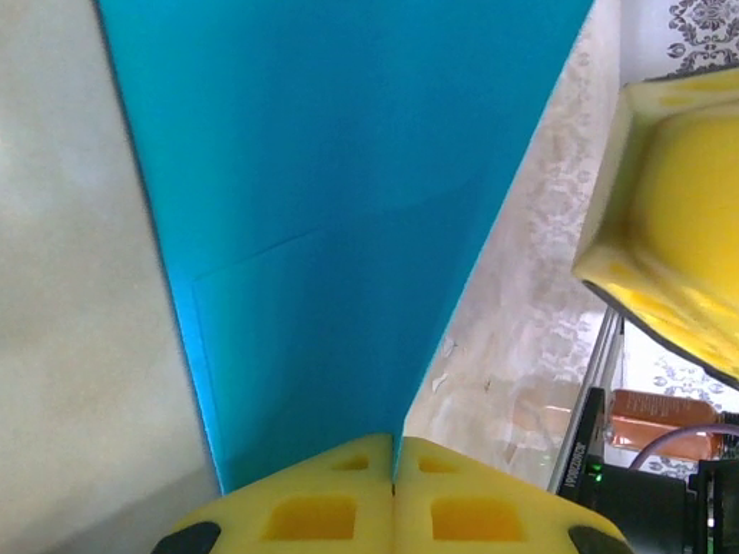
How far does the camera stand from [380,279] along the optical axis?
3.53 inches

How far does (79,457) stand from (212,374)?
19 mm

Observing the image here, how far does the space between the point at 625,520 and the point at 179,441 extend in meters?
0.333

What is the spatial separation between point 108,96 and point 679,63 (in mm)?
580

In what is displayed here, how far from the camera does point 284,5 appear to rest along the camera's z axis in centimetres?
7.2

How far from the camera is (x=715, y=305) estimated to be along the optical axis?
2.33 inches

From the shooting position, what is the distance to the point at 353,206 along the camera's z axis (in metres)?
0.086

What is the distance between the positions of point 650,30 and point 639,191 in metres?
0.558

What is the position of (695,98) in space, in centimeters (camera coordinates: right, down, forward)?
(4.1, -2.2, 6.8)

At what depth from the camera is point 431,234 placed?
88mm

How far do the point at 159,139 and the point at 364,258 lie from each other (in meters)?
0.035

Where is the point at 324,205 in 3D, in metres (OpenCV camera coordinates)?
(-0.007, -0.011, 0.084)

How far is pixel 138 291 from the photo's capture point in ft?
0.224

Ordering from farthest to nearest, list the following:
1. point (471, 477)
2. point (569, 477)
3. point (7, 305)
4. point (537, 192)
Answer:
point (569, 477), point (537, 192), point (471, 477), point (7, 305)

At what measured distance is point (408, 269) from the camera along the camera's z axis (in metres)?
0.090

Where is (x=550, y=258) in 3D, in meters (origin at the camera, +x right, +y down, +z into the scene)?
(0.088, -0.009, 0.271)

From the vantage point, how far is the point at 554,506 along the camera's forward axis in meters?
0.069

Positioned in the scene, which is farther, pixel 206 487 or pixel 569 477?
pixel 569 477

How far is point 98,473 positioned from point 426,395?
0.311ft

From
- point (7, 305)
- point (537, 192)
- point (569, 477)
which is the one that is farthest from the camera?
point (569, 477)

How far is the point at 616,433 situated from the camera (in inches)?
20.44

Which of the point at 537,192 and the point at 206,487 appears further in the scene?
the point at 537,192

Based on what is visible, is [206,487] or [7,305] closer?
[7,305]
